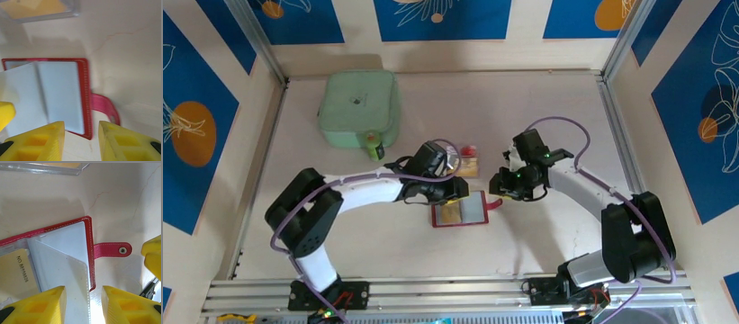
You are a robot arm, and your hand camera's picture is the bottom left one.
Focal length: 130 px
How do I reposition the tool tip sideways and up or down so it's aimed at the yellow credit card at (11, 273)?
Answer:
5.7 cm left and 0.5 cm up
How much farther forward along the tool axis is the yellow credit card at (11, 273) than the fingertips?
Answer:
1.3 cm
